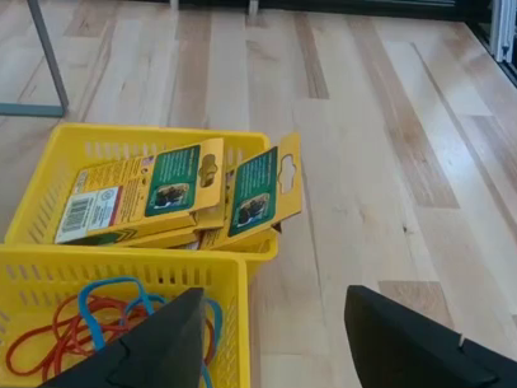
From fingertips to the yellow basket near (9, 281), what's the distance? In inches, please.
Around 7.5 in
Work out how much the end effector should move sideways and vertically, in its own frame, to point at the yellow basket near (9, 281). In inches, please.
Left 5.7 in, down 2.0 in
